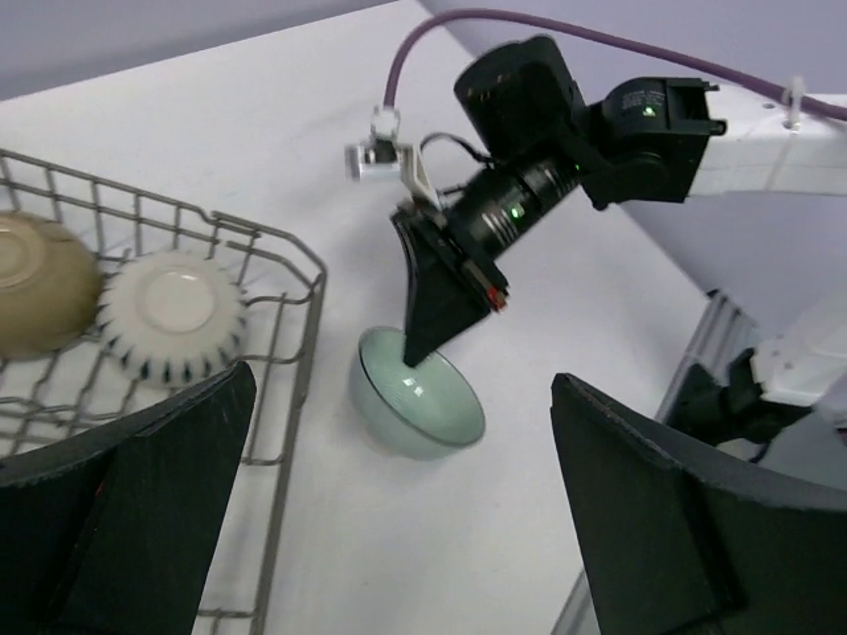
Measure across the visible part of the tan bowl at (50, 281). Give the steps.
Actual size ≈ 9.6 cm
Edge pixels: (50, 221), (50, 351)
Size in the image = 351 - 221 = 130 px
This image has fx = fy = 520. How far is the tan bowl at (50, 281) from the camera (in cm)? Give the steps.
Depth = focal length * actual size / size in the image = 520 * 9.6 / 130 = 38.4 cm
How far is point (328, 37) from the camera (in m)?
0.709
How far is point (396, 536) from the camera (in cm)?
45.1
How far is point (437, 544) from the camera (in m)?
0.463
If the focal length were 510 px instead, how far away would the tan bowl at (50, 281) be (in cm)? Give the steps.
Depth = focal length * actual size / size in the image = 510 * 9.6 / 130 = 37.7 cm
